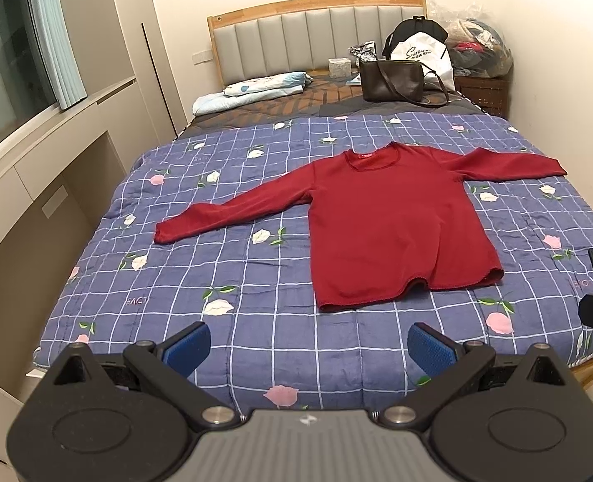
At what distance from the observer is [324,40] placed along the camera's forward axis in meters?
1.763

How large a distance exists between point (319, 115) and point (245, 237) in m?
0.825

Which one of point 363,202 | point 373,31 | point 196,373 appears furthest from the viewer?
point 373,31

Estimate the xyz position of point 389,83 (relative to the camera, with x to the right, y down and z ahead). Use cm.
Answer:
(42.6, -74.1, 126.7)

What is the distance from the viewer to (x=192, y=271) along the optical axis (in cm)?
64.4

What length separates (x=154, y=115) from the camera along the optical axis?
1.933 meters

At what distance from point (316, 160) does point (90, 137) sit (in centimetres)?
127.0

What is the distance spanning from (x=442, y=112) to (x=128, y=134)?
1.747m

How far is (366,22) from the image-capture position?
1658mm

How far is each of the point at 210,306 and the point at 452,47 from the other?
2169 millimetres

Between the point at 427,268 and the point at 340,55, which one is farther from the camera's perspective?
the point at 340,55

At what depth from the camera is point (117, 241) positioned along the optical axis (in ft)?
2.571

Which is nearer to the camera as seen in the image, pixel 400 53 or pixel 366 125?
pixel 366 125

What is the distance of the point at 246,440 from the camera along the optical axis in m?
0.051

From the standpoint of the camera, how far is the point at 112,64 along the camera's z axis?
1.574 meters

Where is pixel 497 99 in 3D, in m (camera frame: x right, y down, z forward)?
(1.474, -1.071, 1.770)

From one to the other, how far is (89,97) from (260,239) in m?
1.909

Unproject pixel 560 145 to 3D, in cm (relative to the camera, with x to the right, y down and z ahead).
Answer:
(166.0, -63.2, 135.9)

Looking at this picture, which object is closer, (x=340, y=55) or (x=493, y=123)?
(x=493, y=123)

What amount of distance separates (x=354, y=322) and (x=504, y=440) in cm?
46.3

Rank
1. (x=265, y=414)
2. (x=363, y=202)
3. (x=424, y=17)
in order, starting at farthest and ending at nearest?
1. (x=424, y=17)
2. (x=363, y=202)
3. (x=265, y=414)

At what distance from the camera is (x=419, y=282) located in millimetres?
520

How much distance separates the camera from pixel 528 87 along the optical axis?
1521mm
